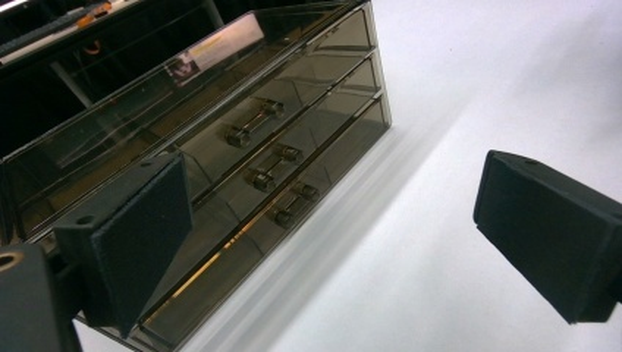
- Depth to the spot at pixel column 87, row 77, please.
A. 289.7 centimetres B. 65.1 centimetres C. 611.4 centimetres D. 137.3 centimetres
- D
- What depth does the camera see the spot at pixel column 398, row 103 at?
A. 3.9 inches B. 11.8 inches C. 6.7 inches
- B
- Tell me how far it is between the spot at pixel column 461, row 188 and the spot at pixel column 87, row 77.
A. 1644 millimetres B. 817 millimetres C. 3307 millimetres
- A
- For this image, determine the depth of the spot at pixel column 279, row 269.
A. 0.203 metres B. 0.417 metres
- A
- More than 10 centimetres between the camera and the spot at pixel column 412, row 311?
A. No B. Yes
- B
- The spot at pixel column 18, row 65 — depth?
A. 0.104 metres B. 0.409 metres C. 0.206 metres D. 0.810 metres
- D
